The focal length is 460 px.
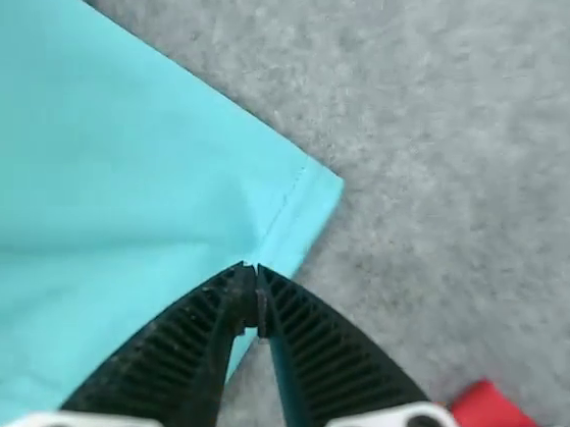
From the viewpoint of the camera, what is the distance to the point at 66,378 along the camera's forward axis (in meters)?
0.182

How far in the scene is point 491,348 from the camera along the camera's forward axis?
229 mm

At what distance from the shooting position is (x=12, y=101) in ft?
0.547

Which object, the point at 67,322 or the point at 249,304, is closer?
the point at 249,304

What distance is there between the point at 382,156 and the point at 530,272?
9.7cm

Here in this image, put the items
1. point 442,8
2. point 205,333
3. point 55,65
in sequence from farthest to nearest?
point 442,8, point 55,65, point 205,333

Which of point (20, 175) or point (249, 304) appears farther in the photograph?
point (20, 175)

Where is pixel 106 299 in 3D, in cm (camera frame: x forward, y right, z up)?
(18.1, -6.9, -3.3)

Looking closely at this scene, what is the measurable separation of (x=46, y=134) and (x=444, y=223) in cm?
16.8

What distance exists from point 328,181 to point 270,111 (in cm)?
3.8

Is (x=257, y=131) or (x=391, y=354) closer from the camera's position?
(x=257, y=131)

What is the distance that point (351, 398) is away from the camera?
0.084 metres

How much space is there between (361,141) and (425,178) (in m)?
0.035

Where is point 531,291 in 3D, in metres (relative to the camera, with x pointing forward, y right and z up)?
(0.228, 0.121, -0.038)

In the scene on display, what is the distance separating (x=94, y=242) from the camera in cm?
17.7

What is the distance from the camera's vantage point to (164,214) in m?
0.180

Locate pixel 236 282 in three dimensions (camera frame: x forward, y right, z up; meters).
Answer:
(0.124, -0.013, -0.019)

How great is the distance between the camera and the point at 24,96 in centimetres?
16.7

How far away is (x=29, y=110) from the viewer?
0.167 metres

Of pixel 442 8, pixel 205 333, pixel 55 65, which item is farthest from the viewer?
pixel 442 8

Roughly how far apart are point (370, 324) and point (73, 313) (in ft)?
0.416

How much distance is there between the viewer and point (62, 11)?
0.548ft

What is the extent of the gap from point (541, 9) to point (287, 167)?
0.132 m
